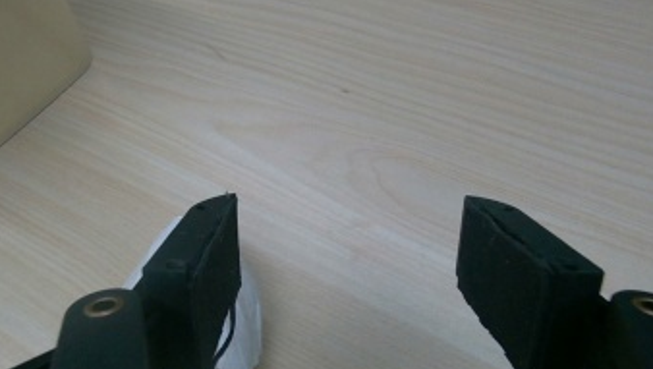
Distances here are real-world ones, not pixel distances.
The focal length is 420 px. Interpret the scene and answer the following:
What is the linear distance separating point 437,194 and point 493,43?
5.03 inches

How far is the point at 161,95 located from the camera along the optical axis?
24.6 centimetres

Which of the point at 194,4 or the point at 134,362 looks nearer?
the point at 134,362

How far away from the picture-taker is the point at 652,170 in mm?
211

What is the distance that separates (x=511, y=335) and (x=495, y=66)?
0.708 feet

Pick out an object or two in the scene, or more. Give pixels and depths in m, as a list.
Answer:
- packet (238, 337): 0.148 m

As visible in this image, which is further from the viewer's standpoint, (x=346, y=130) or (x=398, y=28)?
(x=398, y=28)

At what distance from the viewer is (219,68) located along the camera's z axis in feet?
0.854

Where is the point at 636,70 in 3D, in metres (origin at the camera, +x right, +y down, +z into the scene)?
(0.183, -0.067, 0.255)

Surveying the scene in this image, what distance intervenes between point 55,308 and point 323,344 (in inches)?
4.47

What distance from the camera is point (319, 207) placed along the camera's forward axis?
0.199 metres

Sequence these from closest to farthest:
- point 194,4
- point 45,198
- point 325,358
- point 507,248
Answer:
1. point 507,248
2. point 325,358
3. point 45,198
4. point 194,4

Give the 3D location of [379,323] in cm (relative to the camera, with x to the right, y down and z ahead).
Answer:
(2.1, 5.5, 16.6)

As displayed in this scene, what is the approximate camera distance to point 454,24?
0.932 ft

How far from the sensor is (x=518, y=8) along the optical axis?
294mm

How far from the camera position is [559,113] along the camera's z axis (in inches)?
9.25

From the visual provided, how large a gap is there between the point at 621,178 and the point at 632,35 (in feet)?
0.410

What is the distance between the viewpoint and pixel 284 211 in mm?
197
